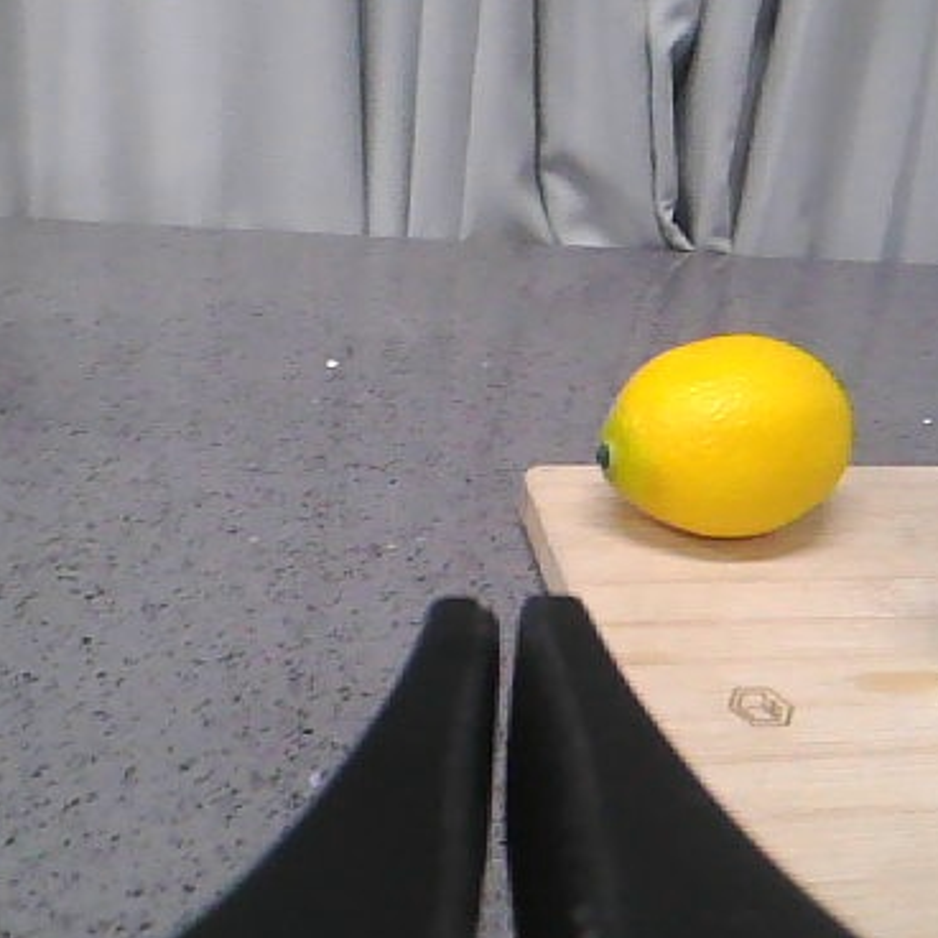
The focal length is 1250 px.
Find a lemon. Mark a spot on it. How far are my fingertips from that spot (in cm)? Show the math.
Where the fingertips would meet: at (504, 685), depth: about 11.6 cm
Lemon: at (725, 442), depth: about 38.8 cm
Forward = object depth - fingertip depth = 38.8 - 11.6 = 27.2 cm
Right of the fingertips: about 6.7 cm
Down from the fingertips: about 0.2 cm
Total distance = sqrt(forward^2 + right^2 + down^2) = sqrt(27.2^2 + 6.7^2 + 0.2^2) = 28.0 cm
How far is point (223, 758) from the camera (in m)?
0.328
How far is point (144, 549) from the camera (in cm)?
41.8
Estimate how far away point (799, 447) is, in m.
0.395
